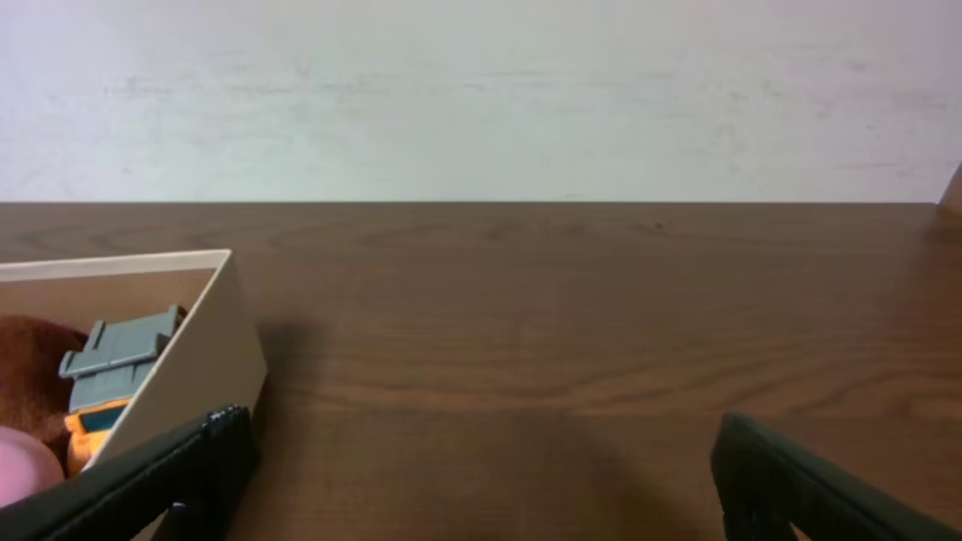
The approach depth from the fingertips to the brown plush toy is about 6.1 inches.
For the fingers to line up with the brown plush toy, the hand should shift 9.7 inches to the left.
